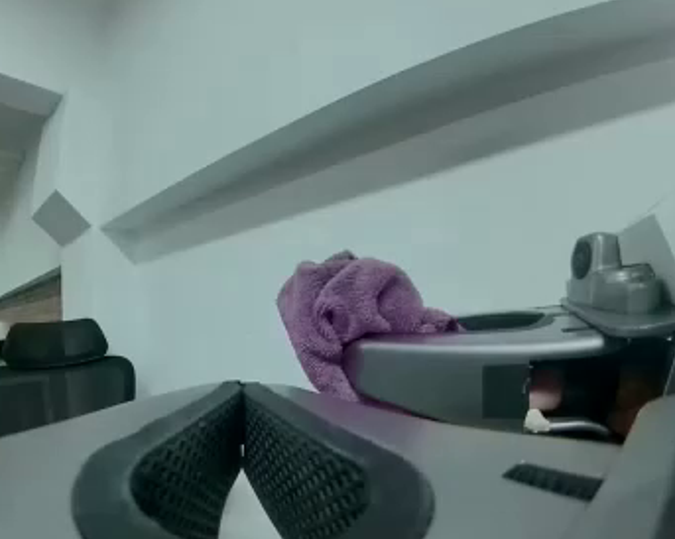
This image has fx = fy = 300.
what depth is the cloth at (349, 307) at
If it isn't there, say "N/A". about 0.13 metres
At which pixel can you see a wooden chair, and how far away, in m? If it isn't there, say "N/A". N/A
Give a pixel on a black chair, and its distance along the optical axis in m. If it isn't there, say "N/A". (56, 374), 0.68 metres
